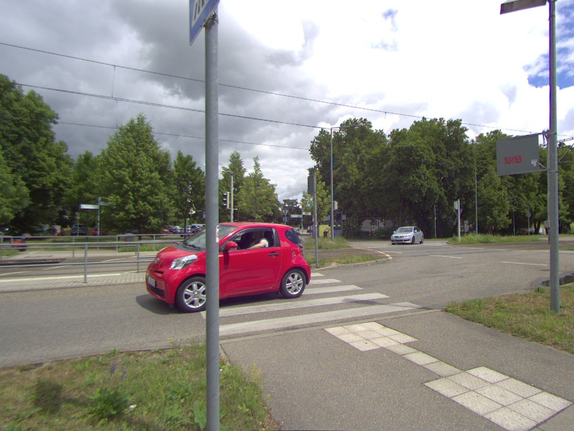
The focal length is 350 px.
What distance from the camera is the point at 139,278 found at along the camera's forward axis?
28.2 ft

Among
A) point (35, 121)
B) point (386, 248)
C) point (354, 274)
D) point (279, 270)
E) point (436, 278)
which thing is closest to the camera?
point (279, 270)

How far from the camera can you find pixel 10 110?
34089 mm

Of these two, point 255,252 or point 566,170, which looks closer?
point 255,252

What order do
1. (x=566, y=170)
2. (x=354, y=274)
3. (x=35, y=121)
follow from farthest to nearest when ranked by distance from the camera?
(x=566, y=170), (x=35, y=121), (x=354, y=274)

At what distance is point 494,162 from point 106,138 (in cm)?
2685

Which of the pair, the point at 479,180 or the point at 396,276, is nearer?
the point at 396,276

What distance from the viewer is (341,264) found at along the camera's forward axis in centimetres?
1146

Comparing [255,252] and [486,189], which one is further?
[486,189]

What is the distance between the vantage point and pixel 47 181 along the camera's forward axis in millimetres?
31157

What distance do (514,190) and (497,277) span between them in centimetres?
4849

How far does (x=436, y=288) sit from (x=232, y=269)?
4.55m

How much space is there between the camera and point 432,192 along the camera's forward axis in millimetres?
42492

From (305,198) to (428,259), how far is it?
17.0 m

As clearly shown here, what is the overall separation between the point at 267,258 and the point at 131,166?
23491mm

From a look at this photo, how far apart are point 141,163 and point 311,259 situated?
21041mm

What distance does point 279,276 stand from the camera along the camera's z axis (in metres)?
6.87

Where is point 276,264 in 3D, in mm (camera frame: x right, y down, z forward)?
(-185, 903, 6817)

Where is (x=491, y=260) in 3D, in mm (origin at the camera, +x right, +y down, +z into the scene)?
(7773, 1652, 12991)

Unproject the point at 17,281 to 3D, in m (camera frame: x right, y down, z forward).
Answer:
(-5.90, 1.40, 8.11)

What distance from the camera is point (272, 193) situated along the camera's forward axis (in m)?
23.7

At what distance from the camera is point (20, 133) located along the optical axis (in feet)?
97.3

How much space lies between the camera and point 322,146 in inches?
2756
